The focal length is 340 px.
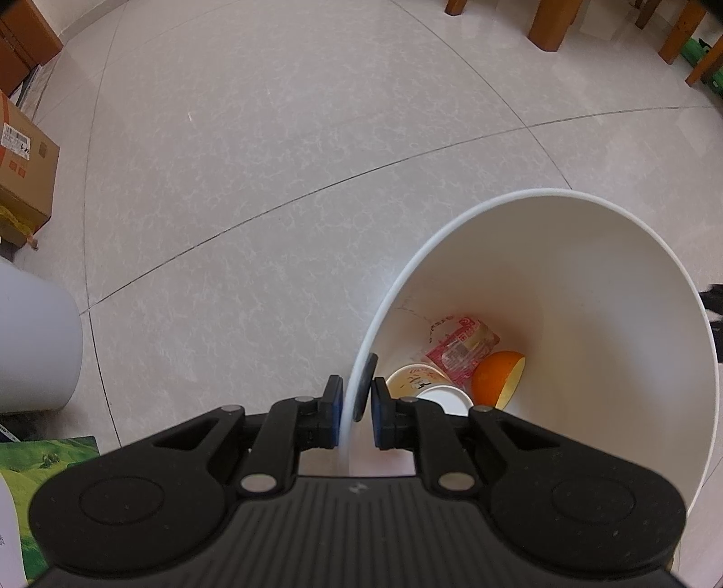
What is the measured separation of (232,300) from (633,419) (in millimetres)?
441

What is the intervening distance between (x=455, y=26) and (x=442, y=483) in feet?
2.755

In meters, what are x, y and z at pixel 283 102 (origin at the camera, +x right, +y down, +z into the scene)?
(-0.125, -0.336, 0.485)

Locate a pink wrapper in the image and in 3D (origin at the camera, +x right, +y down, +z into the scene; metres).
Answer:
(461, 347), at (0.107, 0.040, 0.354)

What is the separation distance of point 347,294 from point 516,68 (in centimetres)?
57.7

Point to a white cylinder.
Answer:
[31,339]

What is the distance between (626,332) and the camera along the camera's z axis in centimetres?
19.9

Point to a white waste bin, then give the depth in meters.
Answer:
(588, 317), 0.232 meters

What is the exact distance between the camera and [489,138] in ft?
1.530

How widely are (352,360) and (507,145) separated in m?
0.401

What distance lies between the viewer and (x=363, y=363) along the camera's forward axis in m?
0.133

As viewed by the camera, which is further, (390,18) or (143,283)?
(390,18)

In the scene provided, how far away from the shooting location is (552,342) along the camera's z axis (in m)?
0.291

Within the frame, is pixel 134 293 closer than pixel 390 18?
Yes

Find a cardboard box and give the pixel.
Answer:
[24,168]

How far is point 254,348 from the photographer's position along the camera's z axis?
0.401 meters

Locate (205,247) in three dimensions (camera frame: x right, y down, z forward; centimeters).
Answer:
(-20.7, -8.3, 42.9)

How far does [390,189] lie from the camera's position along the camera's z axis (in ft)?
1.460

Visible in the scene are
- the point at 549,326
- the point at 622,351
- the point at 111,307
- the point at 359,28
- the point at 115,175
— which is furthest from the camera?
the point at 359,28

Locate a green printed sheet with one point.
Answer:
[40,470]

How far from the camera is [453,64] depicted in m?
0.509

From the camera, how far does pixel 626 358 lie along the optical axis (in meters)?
0.203
